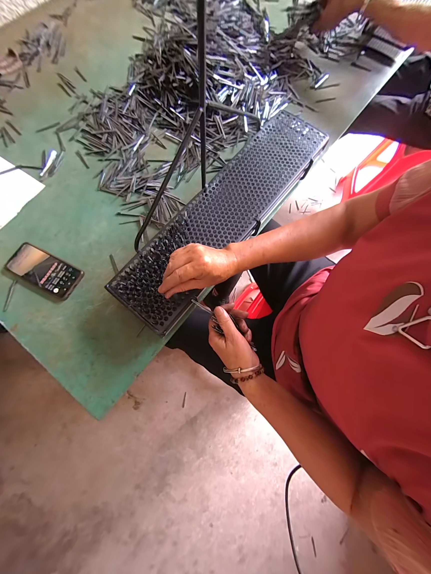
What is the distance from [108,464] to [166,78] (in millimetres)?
1463

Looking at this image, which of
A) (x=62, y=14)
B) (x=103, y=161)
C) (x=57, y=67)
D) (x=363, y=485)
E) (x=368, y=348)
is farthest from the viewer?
(x=62, y=14)

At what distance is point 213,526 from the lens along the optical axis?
0.831 m

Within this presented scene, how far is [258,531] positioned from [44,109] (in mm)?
1749

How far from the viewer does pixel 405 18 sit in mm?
493

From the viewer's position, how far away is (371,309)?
22.1cm

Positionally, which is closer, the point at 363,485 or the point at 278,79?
the point at 363,485

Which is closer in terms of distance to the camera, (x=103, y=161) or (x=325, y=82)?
(x=103, y=161)

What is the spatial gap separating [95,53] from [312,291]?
39.42 inches

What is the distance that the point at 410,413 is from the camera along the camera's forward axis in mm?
162

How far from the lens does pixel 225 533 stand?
2.729 ft

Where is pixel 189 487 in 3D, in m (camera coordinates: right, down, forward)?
(-0.115, 0.878, 0.859)

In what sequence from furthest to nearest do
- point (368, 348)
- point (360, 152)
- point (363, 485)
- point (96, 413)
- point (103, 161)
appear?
point (360, 152) > point (103, 161) > point (96, 413) > point (363, 485) > point (368, 348)

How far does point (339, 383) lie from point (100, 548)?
4.188ft

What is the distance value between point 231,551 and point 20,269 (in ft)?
4.325

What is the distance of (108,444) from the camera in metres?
0.889

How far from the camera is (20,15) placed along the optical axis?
0.659m

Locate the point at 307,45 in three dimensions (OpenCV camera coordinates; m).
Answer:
(0.317, -0.830, 0.677)

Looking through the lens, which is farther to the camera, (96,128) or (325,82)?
(325,82)

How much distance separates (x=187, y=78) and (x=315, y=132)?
1.210ft

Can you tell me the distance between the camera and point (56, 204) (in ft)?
1.621

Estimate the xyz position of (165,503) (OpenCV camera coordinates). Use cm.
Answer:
(-21.1, 91.6, 83.2)

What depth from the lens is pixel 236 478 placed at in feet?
2.848
